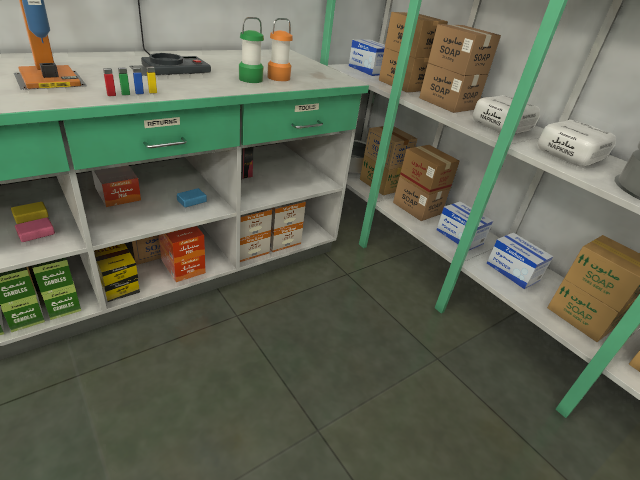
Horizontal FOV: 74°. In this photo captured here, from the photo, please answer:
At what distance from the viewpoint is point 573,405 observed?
60.22 inches

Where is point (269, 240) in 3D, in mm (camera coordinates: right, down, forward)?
(-231, 2, 1949)

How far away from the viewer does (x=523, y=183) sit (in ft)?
6.221

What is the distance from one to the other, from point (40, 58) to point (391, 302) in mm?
1605

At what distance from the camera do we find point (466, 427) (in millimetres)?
1489

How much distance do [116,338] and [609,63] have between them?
207.6cm

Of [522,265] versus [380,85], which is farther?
[380,85]

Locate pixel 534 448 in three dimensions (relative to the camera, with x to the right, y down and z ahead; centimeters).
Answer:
(73.4, 71.3, 145.4)

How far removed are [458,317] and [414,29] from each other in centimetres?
124.9

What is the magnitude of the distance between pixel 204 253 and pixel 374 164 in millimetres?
1016

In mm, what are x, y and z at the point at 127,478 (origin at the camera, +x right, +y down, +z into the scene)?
(-554, 686, 1223)

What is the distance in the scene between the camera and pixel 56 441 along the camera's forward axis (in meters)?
1.284

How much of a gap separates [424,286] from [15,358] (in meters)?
1.712

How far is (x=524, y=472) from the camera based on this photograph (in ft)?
4.528

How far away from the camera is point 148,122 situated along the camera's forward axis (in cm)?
130.2

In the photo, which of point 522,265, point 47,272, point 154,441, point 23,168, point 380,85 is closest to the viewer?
point 23,168

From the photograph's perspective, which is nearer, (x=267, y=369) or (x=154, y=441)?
(x=154, y=441)

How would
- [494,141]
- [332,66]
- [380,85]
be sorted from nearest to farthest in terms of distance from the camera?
[494,141] → [380,85] → [332,66]

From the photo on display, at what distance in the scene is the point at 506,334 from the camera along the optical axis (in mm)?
1894

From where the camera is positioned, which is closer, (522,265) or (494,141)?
(494,141)

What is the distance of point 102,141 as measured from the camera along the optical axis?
1254 mm

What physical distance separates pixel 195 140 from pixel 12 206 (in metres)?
0.755

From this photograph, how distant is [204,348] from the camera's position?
1.633 metres
